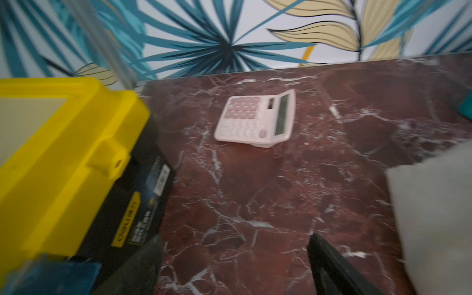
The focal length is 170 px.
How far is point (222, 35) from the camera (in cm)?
41.5
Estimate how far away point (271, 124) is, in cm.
30.6
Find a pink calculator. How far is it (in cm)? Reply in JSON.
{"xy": [258, 118], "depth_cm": 32.2}
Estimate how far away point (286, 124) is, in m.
0.289
